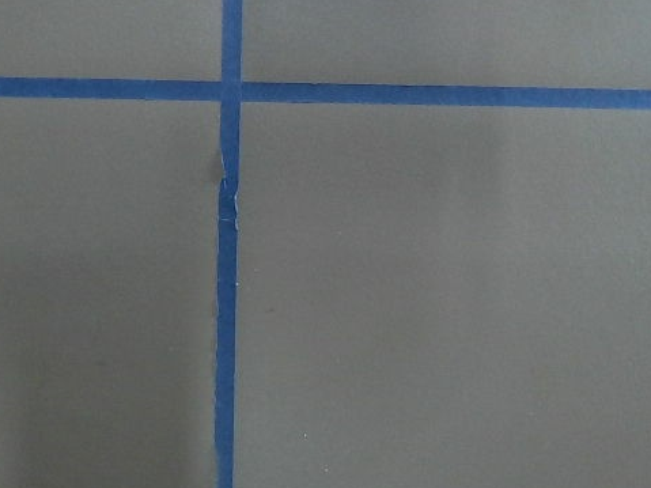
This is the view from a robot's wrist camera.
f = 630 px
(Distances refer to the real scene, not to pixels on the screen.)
Input: Measure the spot at pixel <248, 362> to the spot at pixel <474, 332>, straight line.
Output: Around 0.12 m, point to point.
Input: How far is the spot at pixel <195, 114> from where the picture was taken?
Output: 0.31 m or so.
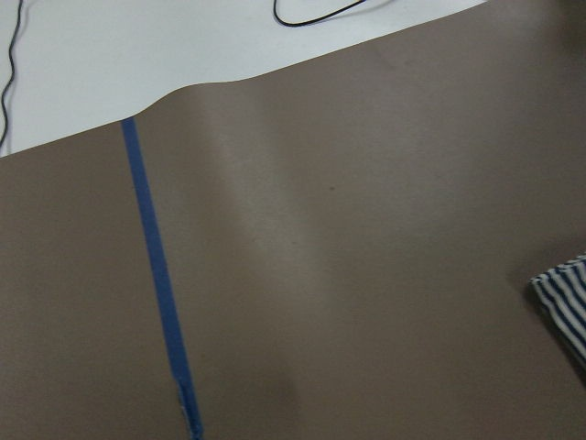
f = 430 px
Input: Measure the spot at pixel <196, 134> to the spot at pixel <475, 75>, straight line.
Output: Around 0.21 m, point to point.
Input: How far is the spot at pixel <419, 152> from where the picture was taken?
Output: 0.29 m or so.
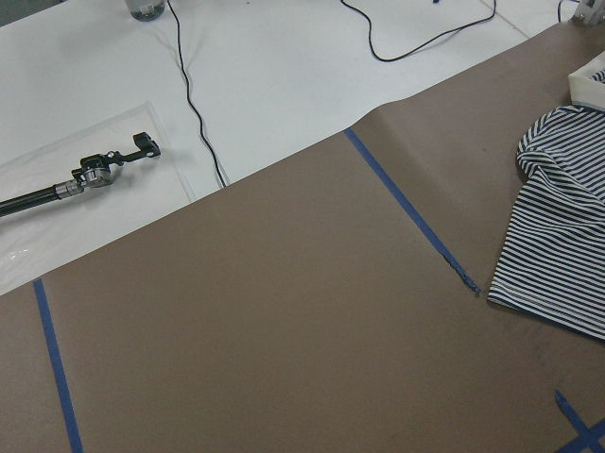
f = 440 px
Input: Measure the spot at pixel <260, 107> to the spot at pixel <17, 179>, straight line.
Output: Around 0.40 m, point to point.
Input: How far is the spot at pixel <268, 300> from where the picture was taken?
Output: 0.46 m or so.
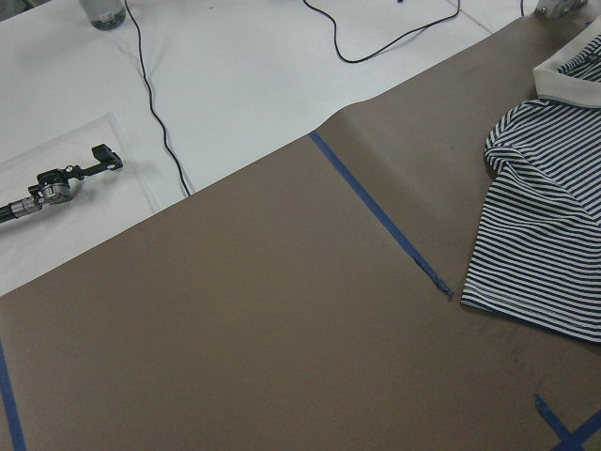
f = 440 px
Input: Measure the spot at pixel <35, 264> to the spot at pixel <43, 232>, straight line.
Output: Around 0.05 m, point to point.
Input: How far is the spot at pixel <466, 131> from where the picture was taken?
Output: 0.52 m or so.
